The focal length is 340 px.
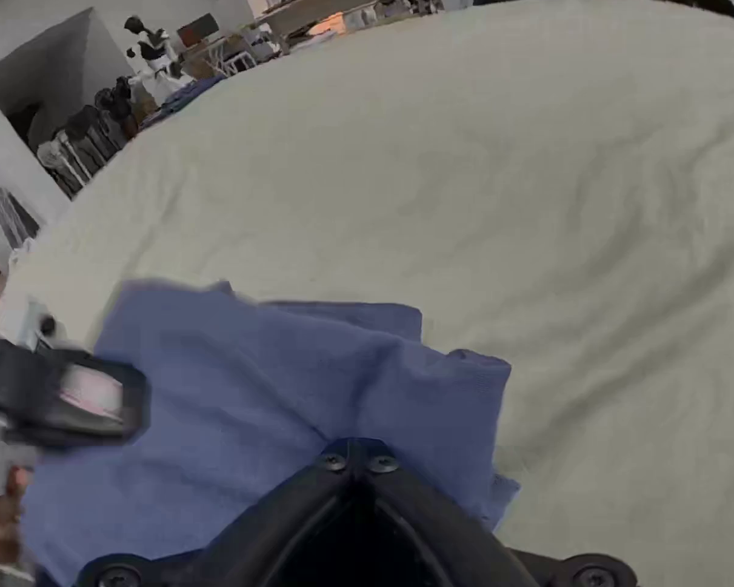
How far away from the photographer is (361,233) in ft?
0.645

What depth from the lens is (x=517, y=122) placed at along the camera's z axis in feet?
0.715

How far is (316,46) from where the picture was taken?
0.831 m

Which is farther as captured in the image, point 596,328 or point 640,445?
point 596,328

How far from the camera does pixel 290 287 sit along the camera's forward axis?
0.189 m

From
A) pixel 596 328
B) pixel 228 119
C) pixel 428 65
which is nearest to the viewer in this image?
pixel 596 328

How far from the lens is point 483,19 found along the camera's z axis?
520 mm

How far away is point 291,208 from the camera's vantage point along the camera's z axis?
0.241m

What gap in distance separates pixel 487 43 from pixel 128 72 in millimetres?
5348

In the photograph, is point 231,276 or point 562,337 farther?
point 231,276

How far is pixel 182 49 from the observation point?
3.823m

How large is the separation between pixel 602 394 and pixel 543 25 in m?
0.591

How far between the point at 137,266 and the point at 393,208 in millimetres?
251

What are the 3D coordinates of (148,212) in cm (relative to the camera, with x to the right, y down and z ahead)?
(-27.2, -10.1, 36.6)

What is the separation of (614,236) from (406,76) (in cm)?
32.8

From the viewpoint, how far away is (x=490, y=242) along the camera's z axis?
6.38 inches

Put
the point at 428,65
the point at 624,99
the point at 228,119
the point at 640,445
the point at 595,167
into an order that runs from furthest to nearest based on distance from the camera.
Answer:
the point at 228,119
the point at 428,65
the point at 624,99
the point at 595,167
the point at 640,445

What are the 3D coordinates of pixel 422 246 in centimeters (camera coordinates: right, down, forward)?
(2.9, -2.4, 17.5)

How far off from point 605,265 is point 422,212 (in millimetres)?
102

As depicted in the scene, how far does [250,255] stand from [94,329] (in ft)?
0.599

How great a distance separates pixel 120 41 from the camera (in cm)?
303.4

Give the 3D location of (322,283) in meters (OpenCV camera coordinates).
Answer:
(-0.024, -0.005, 0.182)

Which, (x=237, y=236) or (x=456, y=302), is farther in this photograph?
(x=237, y=236)
